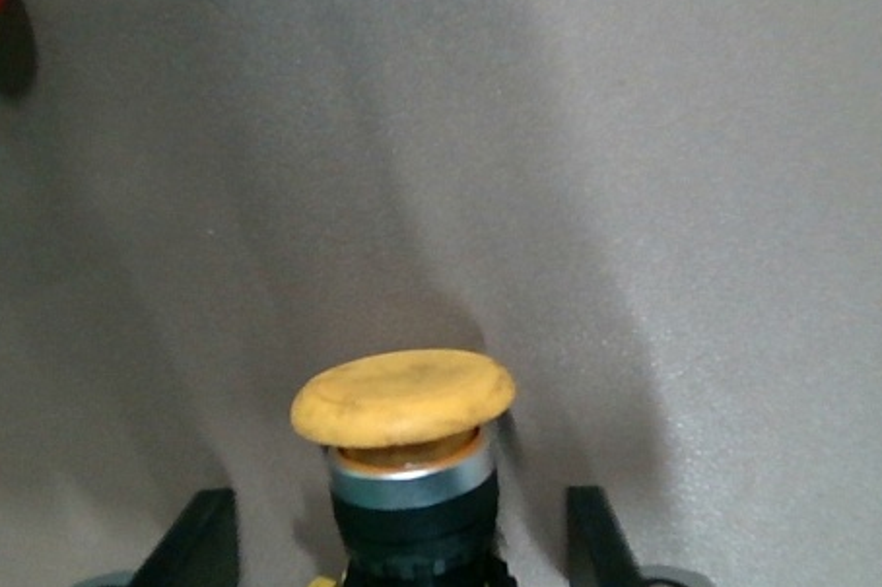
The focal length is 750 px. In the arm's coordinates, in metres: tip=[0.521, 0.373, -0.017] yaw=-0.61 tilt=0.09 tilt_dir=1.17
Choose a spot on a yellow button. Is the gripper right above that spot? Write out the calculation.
Yellow button: pixel (405, 504)
Where the gripper would land: (400, 515)
Error right in the picture: about 0.004 m
Error up in the picture: about 0.020 m
Picture right, in the arm's axes = (cos(yaw), sin(yaw)) = (cos(-0.61), sin(-0.61)) = (0.820, -0.573)
Picture up, in the arm's axes = (-sin(yaw), cos(yaw)) = (0.573, 0.820)
Move = error right * picture right + error up * picture up = 0.004 * (0.820, -0.573) + 0.020 * (0.573, 0.820) = (0.015, 0.014) m
New position = tip + move = (0.521, 0.373) + (0.015, 0.014) = (0.536, 0.387) m
Distance to move = sqrt(0.015^2 + 0.014^2) = 0.021 m
Lined up (within 0.02 m)? 0.021 >= 0.02, so no
